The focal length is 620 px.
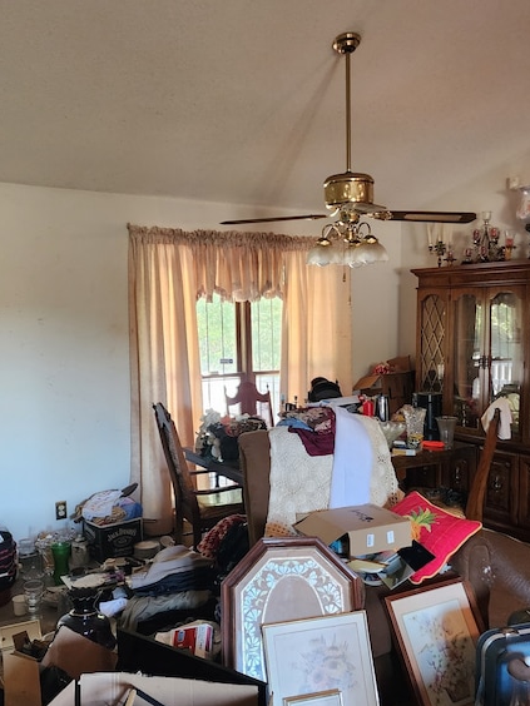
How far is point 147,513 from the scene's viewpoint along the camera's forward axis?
4.40m

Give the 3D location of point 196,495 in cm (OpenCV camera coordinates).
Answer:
(-41, 87, 377)

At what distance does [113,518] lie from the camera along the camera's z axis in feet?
13.4

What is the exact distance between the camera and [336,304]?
5209 mm

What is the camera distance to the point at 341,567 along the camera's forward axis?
1.99 m

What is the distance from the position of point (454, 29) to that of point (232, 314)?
254 centimetres

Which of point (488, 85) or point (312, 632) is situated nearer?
point (312, 632)

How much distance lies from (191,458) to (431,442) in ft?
4.77

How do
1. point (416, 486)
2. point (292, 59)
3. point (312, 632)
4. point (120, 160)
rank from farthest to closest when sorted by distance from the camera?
point (416, 486) > point (120, 160) > point (292, 59) > point (312, 632)

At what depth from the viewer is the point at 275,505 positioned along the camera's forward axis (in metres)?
2.47

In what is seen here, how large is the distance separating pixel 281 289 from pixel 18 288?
6.18 ft

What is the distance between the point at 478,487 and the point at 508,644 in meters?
1.79

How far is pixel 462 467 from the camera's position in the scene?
15.2 ft

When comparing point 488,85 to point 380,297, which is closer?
point 488,85

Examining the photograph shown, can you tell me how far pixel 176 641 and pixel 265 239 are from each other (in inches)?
132

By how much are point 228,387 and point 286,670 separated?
309cm

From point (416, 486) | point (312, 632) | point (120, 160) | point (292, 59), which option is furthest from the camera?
point (416, 486)

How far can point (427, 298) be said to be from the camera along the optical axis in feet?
16.2

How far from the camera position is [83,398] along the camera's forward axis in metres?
4.35

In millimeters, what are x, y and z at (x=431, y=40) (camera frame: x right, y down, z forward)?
(812, -1504, 3050)

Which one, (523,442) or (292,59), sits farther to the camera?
(523,442)

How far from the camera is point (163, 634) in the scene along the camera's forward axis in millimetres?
2124

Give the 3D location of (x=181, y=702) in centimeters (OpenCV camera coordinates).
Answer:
(-22, 91, 159)
